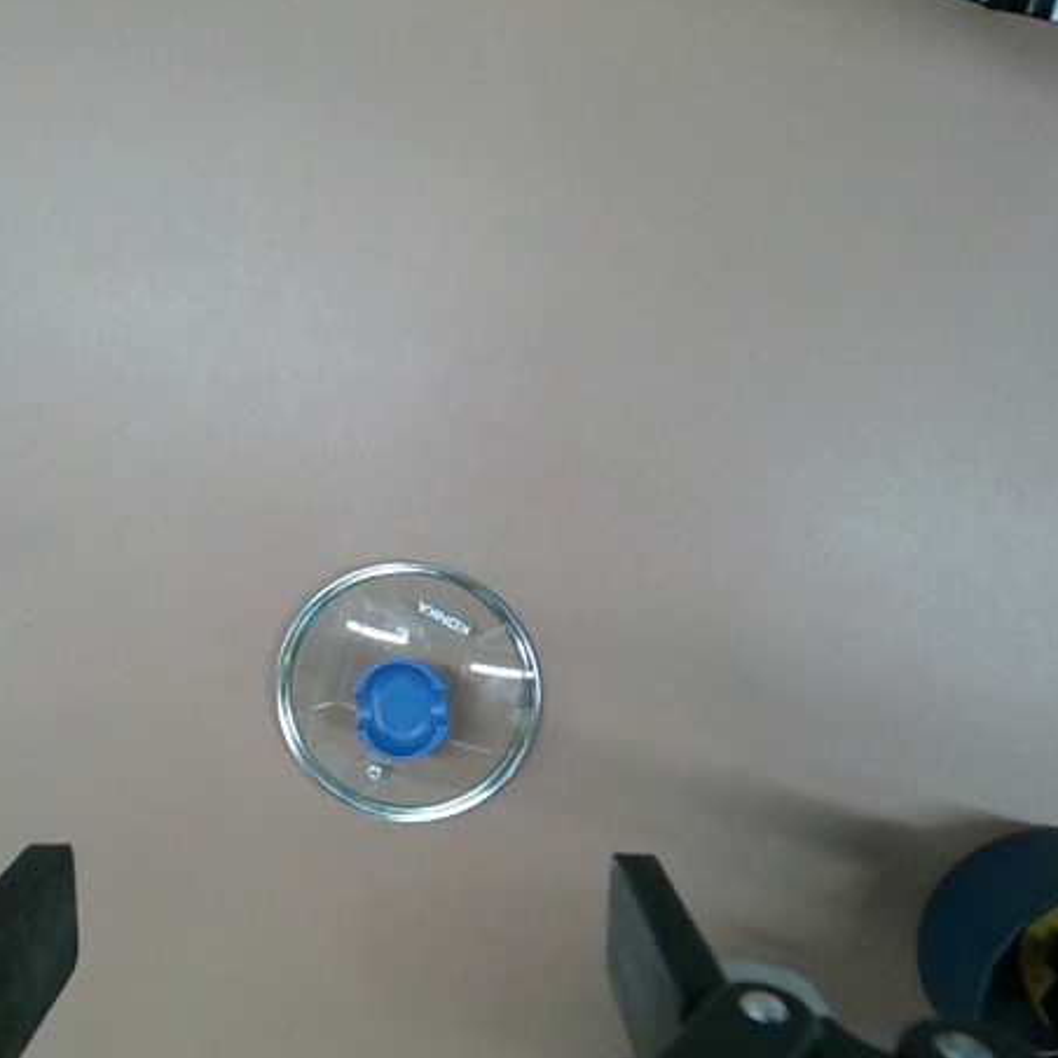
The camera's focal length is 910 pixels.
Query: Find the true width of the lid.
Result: Just about 17.3cm.
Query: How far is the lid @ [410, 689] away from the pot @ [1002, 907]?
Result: Approximately 36.4cm.
